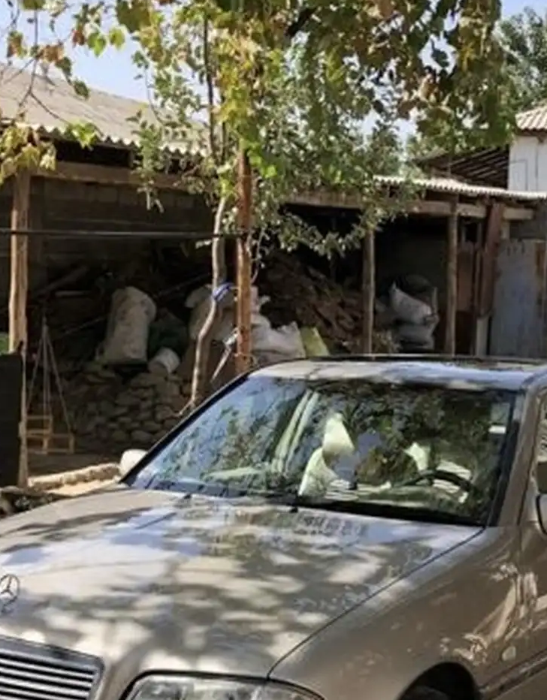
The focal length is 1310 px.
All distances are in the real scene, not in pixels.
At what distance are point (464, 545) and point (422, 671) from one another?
52cm

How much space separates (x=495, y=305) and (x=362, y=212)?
7.42 m

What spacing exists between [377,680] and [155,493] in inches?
57.5

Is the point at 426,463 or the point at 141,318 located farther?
the point at 141,318

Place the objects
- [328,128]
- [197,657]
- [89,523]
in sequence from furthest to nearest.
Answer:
[328,128] → [89,523] → [197,657]

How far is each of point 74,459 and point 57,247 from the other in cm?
348

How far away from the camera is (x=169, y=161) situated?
416 inches

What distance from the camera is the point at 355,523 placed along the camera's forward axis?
3.85 meters

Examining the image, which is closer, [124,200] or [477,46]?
[477,46]

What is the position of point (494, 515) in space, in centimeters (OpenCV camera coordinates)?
(66, 49, 384)

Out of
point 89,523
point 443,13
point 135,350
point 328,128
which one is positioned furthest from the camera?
point 135,350

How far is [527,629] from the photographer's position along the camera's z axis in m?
3.76

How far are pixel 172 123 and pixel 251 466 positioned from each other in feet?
18.0

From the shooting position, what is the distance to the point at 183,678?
9.83 feet

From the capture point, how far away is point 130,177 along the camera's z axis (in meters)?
11.1

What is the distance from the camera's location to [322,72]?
6577 millimetres

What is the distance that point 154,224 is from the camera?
15668mm

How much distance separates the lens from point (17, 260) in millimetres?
9168

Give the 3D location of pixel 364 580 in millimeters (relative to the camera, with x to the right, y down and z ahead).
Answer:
(234, 599, 3354)

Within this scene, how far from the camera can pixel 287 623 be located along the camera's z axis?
313cm

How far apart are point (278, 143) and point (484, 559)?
6.51 m

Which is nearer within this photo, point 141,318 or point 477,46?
point 477,46

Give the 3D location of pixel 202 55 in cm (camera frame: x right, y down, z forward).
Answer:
(-44, -182, 838)
